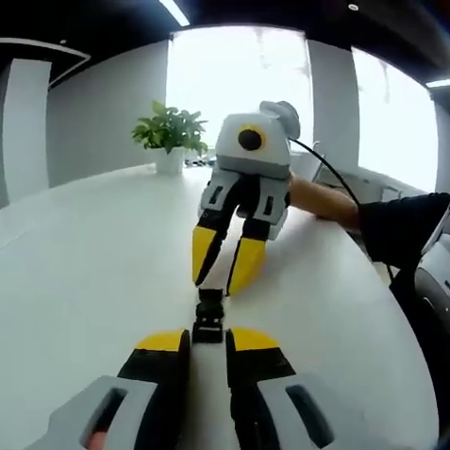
Input: Jaw opening for the black plastic buckle?
Output: Roughly 2.0 cm.
Input: For the potted plant near (174, 131) and the black plastic buckle, which is farther from the camera?
Output: The farther one is the potted plant.
